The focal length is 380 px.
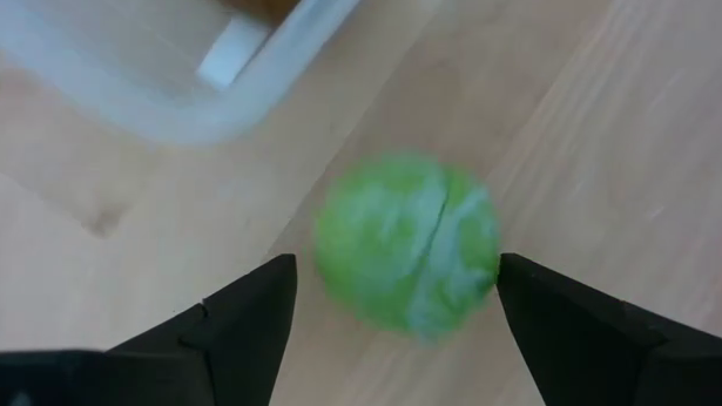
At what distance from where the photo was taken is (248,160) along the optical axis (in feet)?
0.418

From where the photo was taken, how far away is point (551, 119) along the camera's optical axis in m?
0.130

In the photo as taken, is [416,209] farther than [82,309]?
No

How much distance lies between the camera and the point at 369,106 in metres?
0.128

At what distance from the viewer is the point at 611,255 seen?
13.0cm

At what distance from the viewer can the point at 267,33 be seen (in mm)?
128

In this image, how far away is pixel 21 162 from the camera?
0.413 feet

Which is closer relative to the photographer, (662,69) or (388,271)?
(388,271)

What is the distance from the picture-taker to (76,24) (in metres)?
0.126

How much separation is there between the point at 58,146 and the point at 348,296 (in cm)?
10.9

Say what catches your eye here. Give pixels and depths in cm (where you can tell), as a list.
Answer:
- clear tupperware [241, 80]
- counter [598, 146]: 13.0 cm

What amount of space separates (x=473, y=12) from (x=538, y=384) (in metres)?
0.116

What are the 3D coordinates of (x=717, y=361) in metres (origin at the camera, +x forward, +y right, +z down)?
(0.046, 0.045, 0.020)

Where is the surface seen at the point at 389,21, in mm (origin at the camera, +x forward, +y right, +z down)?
(129, 10, -61)

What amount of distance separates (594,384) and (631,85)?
11.0cm

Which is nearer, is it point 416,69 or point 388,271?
point 388,271

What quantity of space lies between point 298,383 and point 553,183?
0.362 ft

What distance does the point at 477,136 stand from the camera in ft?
0.424
